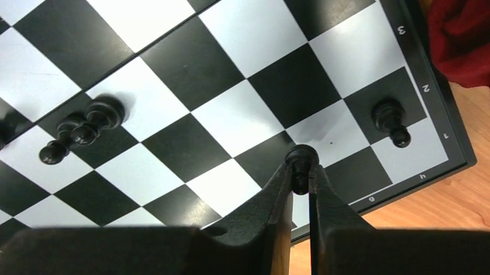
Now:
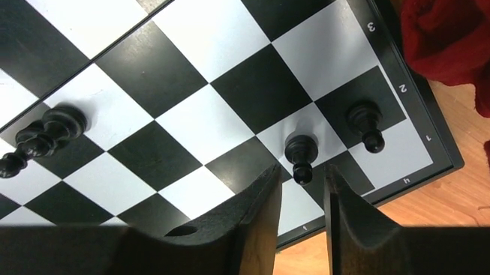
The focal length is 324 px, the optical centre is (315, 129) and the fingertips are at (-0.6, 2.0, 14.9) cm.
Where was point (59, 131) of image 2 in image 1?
[102, 121]
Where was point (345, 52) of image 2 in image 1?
[375, 52]
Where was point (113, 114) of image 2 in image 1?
[151, 106]
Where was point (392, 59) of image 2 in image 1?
[418, 61]
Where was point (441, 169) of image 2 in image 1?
[455, 166]
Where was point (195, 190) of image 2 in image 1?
[222, 182]
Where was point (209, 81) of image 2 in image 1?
[246, 76]
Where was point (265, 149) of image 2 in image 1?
[292, 143]
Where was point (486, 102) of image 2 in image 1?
out of view
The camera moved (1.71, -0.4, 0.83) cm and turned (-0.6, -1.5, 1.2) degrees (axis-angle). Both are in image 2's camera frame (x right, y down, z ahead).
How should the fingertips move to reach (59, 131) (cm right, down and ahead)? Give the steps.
In image 1: (102, 121)
Lens distortion: small
Without the rotation = (102, 121) rotated by (0.6, 1.5, -1.2) degrees = (114, 122)
Parallax in x = 114 − 59 = 55 px
Pixels from centre = 114 − 315 = -201 px
Depth = (focal length × move right − pixels from centre × move ahead) / parallax = (324 × 1.71 − (-201) × 0.83) / 55 = (554.04 − (-166.83)) / 55 = 720.87 / 55 = 13.1 cm
Right of the camera ≈ -10.5 cm
Down from the camera ≈ 0.1 cm
Offset = (right, down, depth) − fingertips = (-10.5, 0.1, 13.1) − (-0.6, 2.0, 14.9) = (-9.9, -1.9, -1.8) cm
Between the fingers? no
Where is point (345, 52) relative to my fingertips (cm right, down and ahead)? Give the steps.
In image 1: (375, 52)
Lens distortion: small
Without the rotation = (375, 52) rotated by (0.6, 1.5, -1.2) degrees = (382, 47)
Parallax in x = 382 − 345 = 37 px
Pixels from centre = 382 − 315 = 67 px
Depth = (focal length × move right − pixels from centre × move ahead) / parallax = (324 × 1.71 − 67 × 0.83) / 37 = (554.04 − 55.61) / 37 = 498.43 / 37 = 13.5 cm
Right of the camera = (x − centre x) × depth / focal length = (345 − 315) × 13.5 / 324 = 1.2 cm
Down from the camera = (y − centre y) × depth / focal length = (52 − 129) × 13.5 / 324 = -3.2 cm
Offset = (right, down, depth) − fingertips = (1.2, -3.2, 13.5) − (-0.6, 2.0, 14.9) = (1.8, -5.2, -1.4) cm
Between the fingers? no
